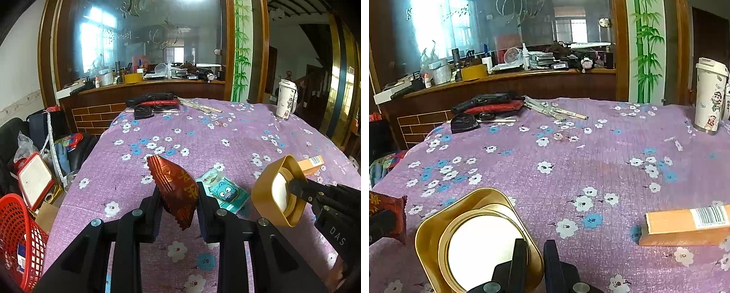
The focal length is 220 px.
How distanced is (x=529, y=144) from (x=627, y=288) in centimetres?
28.9

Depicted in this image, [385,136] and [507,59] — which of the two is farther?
[385,136]

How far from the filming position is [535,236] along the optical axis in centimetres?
20.2

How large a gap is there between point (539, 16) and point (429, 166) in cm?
77.5

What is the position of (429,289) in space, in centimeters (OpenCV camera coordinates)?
(-10.8, 12.5, 14.1)

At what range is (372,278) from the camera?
0.140 meters

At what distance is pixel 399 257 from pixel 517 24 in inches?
36.57

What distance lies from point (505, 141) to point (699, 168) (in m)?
0.356

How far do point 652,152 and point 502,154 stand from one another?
0.260m

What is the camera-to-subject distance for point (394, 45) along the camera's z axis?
948 mm

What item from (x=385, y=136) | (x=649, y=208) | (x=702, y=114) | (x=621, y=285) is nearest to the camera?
(x=621, y=285)

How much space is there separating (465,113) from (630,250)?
474 millimetres

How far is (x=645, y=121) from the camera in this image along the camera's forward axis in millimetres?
486

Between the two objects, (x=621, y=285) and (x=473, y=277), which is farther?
(x=621, y=285)

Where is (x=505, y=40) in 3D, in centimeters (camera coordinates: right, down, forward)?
(-17.9, -47.7, 86.5)

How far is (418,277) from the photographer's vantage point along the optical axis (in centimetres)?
15.1

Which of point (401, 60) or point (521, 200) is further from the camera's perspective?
point (401, 60)

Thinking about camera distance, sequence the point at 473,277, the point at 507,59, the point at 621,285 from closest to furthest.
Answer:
1. the point at 473,277
2. the point at 621,285
3. the point at 507,59

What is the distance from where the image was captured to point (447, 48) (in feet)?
2.998

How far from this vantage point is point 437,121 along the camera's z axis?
893mm

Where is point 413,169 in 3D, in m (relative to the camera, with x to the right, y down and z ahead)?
(-0.245, 0.032, 0.337)

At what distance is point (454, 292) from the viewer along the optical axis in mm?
95

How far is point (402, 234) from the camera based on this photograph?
14.4 centimetres
